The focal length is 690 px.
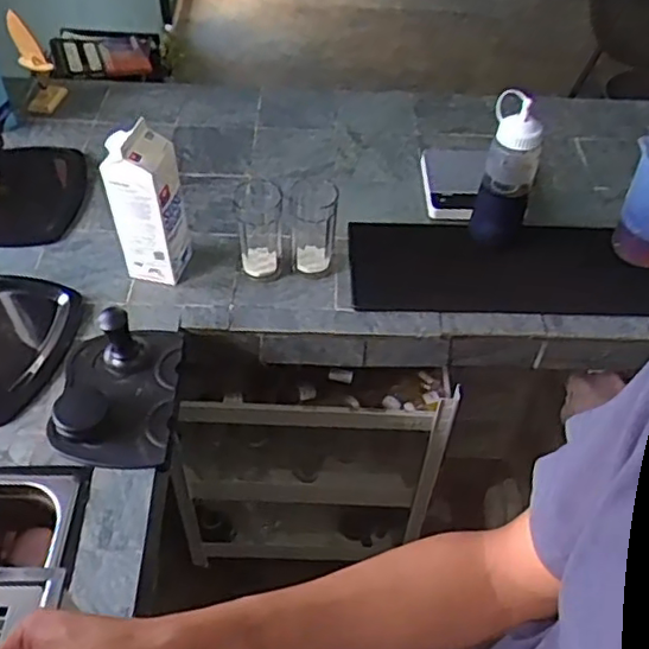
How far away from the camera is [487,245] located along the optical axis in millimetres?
1065

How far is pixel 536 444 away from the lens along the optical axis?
1.55 meters

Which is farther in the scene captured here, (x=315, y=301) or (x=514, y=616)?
(x=315, y=301)

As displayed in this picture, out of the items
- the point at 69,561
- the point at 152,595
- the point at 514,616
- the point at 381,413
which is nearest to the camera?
the point at 514,616

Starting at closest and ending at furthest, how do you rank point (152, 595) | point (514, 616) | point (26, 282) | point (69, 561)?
point (514, 616)
point (69, 561)
point (26, 282)
point (152, 595)

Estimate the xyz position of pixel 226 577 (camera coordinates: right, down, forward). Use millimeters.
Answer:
(-217, 556, 1517)

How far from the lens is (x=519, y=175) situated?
3.181 feet

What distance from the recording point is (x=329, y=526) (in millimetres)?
1555

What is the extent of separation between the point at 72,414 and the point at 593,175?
0.95 meters

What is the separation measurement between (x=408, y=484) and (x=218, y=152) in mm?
738

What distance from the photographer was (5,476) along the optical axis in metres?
0.79

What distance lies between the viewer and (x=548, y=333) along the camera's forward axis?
966 mm

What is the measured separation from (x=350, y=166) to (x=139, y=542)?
71.6cm

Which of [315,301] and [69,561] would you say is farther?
[315,301]

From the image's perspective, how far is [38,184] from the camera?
1.13 meters

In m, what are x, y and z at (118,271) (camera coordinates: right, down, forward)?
(-0.303, -0.078, 1.014)

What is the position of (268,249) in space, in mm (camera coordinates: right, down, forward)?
(-83, -112, 1035)

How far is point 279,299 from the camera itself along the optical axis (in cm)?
99.6

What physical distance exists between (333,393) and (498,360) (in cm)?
28.0

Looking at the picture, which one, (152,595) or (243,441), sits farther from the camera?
(152,595)

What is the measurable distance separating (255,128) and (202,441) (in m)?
0.58

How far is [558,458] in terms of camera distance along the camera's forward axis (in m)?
0.47

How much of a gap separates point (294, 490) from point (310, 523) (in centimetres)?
23.9
